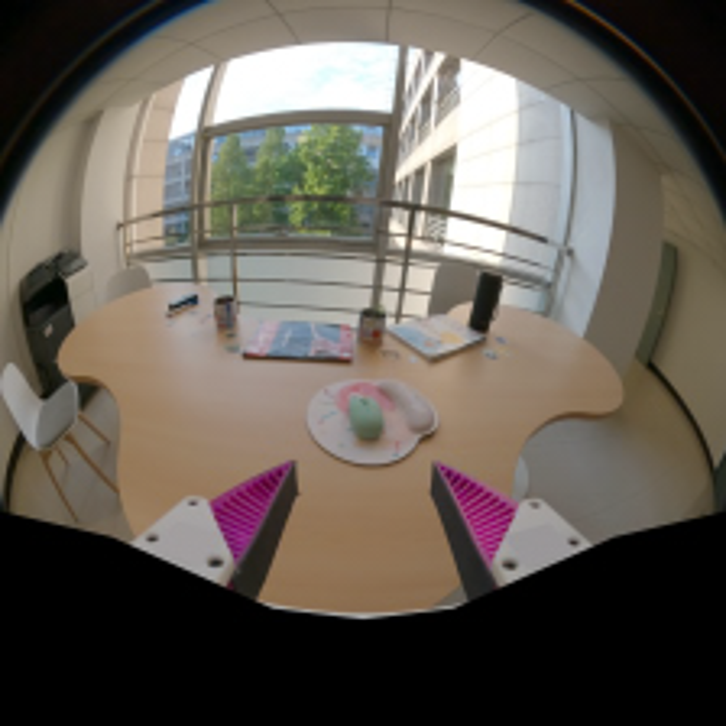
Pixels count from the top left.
**Question:** Please report the distance between the lens and the spot at 293,218.
A. 1.9 metres
B. 0.9 metres
C. 1.3 metres
**Answer:** A

**Question:** Depth estimate for the spot at 413,585, please.
A. 0.6 metres
B. 0.3 metres
C. 0.4 metres
**Answer:** B

**Question:** does the camera sit more than 0.8 metres from the spot at 332,128
A. Yes
B. No
**Answer:** A

